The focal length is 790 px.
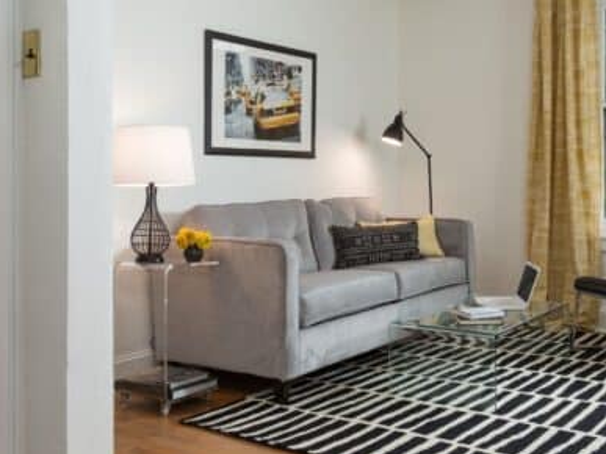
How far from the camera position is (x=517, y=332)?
4963 mm

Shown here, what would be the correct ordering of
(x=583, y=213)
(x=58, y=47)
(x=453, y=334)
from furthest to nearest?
(x=583, y=213) → (x=453, y=334) → (x=58, y=47)

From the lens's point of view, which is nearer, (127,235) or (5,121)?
(5,121)

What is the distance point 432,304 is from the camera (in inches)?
180

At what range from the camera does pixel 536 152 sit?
17.3 ft

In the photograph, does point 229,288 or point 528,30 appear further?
point 528,30

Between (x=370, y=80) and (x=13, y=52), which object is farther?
(x=370, y=80)

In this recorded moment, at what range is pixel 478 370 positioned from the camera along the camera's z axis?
4083 mm

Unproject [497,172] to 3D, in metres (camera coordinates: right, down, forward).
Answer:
(1.39, -0.39, 5.60)

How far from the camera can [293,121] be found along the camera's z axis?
5.09m

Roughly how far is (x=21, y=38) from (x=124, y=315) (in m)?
2.37

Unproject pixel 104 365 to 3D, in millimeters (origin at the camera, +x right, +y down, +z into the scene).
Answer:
(-469, 326, 1967)

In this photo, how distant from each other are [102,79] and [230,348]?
2.04 meters

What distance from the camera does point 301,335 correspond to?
3.60m

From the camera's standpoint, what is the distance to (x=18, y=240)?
1.94m

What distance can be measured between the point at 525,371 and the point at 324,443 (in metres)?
1.44

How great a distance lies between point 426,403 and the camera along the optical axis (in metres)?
3.54

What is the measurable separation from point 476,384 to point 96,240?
7.97ft

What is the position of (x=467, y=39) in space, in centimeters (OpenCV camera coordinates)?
(120, -137, 567)

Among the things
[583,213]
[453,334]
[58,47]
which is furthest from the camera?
[583,213]

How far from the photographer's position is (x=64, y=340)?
187cm

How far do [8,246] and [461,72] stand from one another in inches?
173

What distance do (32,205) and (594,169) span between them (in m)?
4.02
